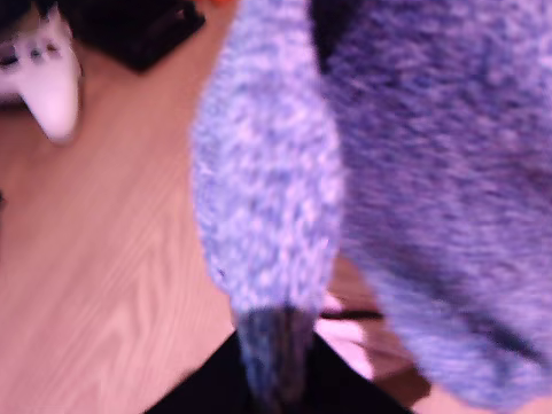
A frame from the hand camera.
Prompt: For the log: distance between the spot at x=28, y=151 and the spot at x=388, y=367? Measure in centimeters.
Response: 35.0 cm.

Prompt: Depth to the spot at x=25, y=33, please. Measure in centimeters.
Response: 48.6 cm.

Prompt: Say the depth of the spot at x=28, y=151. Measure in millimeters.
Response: 447 mm.

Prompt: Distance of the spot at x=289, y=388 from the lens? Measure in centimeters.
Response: 9.2 cm.

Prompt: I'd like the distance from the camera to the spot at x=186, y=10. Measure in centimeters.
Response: 49.6 cm.

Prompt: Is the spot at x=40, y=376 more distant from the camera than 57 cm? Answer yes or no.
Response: No.

